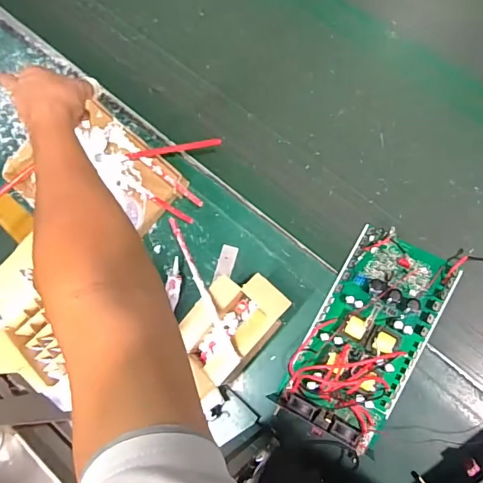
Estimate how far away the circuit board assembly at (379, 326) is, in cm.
70.5
